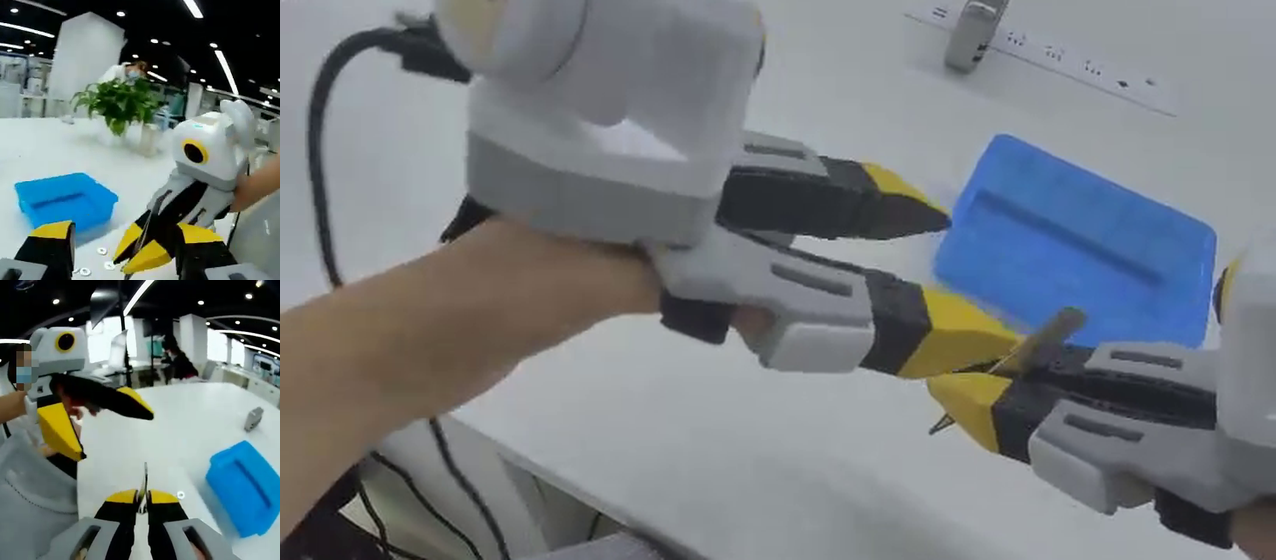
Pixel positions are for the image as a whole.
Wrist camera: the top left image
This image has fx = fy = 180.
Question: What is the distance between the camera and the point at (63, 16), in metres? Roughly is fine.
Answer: 2.96 m

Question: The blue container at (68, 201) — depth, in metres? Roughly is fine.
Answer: 0.35 m

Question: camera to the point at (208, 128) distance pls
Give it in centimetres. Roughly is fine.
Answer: 15 cm

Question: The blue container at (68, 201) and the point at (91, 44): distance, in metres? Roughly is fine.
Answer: 3.25 m

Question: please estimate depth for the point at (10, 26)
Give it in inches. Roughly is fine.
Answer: 118 in

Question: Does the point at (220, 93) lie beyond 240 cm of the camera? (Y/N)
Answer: Y

